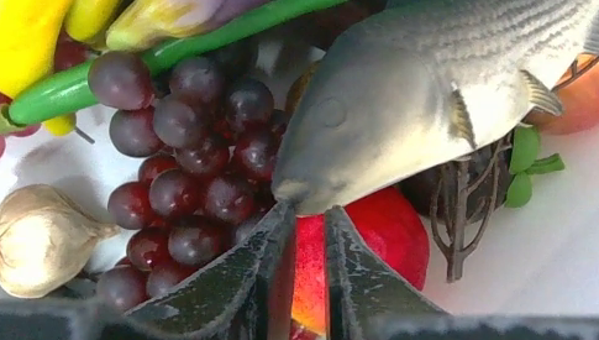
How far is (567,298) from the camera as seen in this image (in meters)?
0.17

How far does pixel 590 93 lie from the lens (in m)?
0.22

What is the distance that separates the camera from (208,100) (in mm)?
202

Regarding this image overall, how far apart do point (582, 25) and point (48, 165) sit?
24.6 centimetres

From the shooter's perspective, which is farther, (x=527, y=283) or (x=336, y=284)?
(x=527, y=283)

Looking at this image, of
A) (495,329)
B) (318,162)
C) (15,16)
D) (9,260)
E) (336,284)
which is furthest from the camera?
(9,260)

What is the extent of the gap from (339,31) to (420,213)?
0.288ft

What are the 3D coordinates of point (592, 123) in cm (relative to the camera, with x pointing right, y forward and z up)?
(13.3, 23.2, 2.1)

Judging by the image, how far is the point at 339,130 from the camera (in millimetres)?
150

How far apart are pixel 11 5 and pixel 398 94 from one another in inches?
5.20

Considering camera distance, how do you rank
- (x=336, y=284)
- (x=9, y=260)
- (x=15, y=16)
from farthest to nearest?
(x=9, y=260)
(x=15, y=16)
(x=336, y=284)

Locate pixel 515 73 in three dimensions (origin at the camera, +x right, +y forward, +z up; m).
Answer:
(0.073, 0.175, 0.033)

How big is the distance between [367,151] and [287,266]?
0.130 ft

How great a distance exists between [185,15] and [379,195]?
0.11 metres

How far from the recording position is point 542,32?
0.595 feet

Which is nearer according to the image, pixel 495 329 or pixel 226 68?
pixel 495 329

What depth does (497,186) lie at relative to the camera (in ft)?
0.71

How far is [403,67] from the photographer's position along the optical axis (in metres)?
0.16

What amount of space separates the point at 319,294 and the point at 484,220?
0.07 m

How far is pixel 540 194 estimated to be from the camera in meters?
0.23

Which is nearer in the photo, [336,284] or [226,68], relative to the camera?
[336,284]

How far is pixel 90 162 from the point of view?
0.883ft

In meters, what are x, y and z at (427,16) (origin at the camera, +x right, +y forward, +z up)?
(0.042, 0.171, 0.050)
